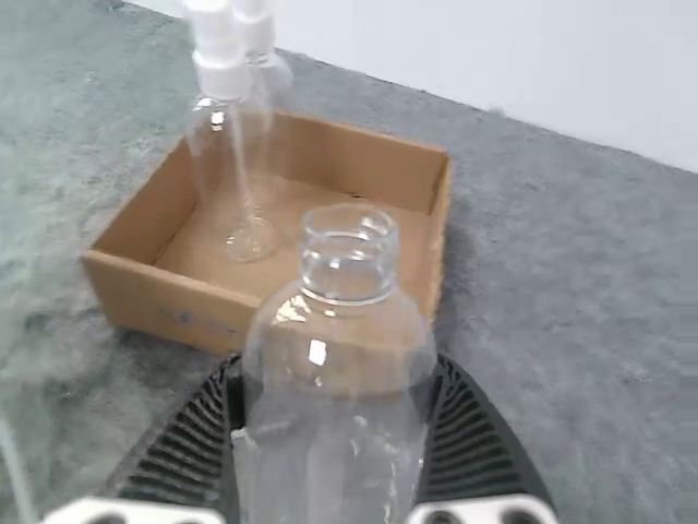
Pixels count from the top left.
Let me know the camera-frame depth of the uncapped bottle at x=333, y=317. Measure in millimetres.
106 mm
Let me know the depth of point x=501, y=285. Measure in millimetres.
314 mm
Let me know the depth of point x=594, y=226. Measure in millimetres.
368 mm
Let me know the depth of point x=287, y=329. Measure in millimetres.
108 mm
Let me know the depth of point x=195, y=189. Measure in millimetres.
318 mm
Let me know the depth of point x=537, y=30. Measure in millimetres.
407 mm
